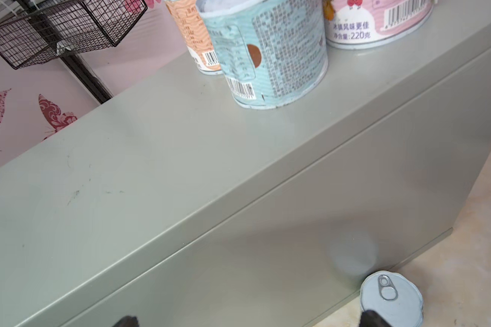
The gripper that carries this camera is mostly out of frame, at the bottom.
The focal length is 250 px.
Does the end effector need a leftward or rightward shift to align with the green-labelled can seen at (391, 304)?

Right.

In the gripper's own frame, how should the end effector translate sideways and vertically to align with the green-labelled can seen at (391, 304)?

Right by 19.0 centimeters, down by 19.7 centimeters.

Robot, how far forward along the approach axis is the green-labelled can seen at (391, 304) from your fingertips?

16.3 centimeters.

